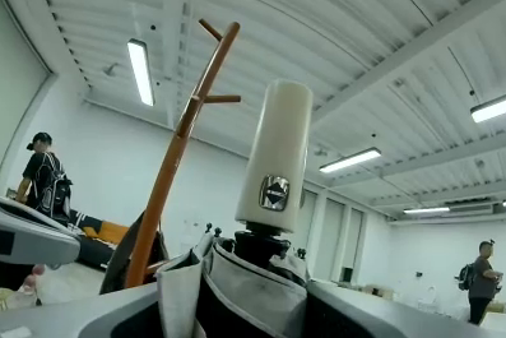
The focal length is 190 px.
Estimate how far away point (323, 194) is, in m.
4.335
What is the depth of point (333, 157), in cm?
329.9
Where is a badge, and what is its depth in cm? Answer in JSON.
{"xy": [273, 193], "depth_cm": 10.5}
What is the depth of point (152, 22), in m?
1.481
